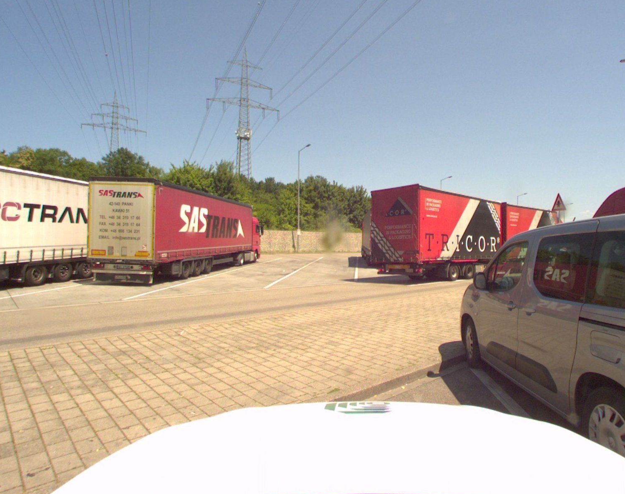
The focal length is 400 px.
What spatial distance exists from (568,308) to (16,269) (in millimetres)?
17153

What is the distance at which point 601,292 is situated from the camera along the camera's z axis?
257 cm

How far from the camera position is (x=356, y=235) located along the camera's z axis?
2200 inches

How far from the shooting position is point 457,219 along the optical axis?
18.0 m

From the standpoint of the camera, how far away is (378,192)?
17.4m

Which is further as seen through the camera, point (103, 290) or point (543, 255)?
point (103, 290)

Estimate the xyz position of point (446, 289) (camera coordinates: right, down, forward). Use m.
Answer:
(4.78, 1.47, 13.79)

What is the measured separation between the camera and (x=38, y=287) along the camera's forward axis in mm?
15624

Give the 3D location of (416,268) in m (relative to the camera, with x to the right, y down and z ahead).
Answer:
(4.34, 0.86, 16.18)

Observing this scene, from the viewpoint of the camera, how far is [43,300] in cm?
1262

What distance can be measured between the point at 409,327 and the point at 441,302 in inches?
129

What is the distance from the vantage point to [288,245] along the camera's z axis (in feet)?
160

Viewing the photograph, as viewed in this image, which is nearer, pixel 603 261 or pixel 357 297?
pixel 603 261

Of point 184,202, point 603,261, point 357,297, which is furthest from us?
point 184,202

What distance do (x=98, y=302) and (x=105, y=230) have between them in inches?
172

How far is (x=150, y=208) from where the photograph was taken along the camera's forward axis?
15492 mm

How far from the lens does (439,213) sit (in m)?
17.0

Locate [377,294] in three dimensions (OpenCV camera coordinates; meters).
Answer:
(2.15, 1.50, 12.80)

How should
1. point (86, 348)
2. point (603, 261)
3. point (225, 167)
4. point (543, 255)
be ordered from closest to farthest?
point (603, 261)
point (543, 255)
point (86, 348)
point (225, 167)

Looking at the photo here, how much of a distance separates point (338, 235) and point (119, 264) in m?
39.4

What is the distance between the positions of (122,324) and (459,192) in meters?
15.0

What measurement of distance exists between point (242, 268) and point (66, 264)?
9.98 m

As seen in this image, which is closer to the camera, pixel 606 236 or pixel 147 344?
pixel 606 236
